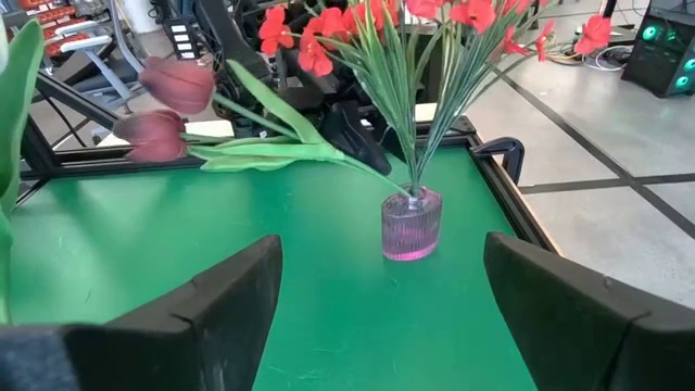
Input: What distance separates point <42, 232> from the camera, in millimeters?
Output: 493 mm.
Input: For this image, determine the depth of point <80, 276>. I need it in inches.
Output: 16.5 in.
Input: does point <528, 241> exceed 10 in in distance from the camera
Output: Yes.
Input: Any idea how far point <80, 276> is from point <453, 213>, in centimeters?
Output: 47.0 cm.
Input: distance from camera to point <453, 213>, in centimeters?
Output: 46.3 cm.
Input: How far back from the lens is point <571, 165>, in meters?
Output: 2.046 m.
